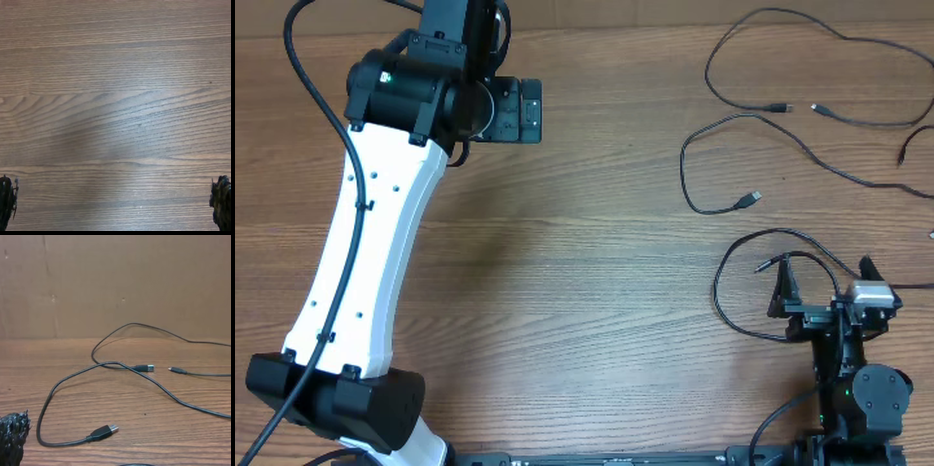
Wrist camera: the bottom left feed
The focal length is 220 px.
[request] gripper pushed 40 cm where it points... still short of the plug @ (106, 430)?
[reply] no
[request] Tell me how to nudge the arm so it's aiming right at the plug @ (106, 430). Give it in centimeters. Use a full sentence.
[reply] For a straight-on approach to the plug @ (106, 430), shift the end effector 4.1 cm left and 16.9 cm down.
